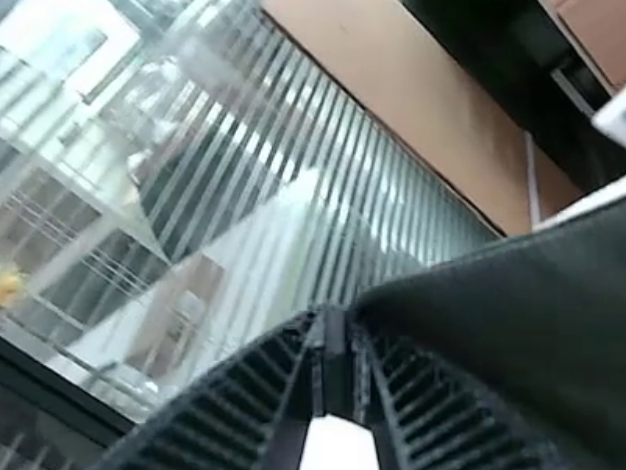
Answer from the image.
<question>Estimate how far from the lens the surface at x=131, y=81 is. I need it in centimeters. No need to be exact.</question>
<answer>124 cm</answer>
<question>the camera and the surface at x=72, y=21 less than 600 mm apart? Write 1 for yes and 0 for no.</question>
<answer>0</answer>
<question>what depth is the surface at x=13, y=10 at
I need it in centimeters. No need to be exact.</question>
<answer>111 cm</answer>
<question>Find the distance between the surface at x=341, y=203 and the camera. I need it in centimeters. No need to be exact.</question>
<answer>155 cm</answer>
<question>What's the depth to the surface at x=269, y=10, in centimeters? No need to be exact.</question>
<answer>176 cm</answer>
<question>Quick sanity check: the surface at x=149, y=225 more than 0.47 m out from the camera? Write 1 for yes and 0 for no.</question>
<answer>1</answer>
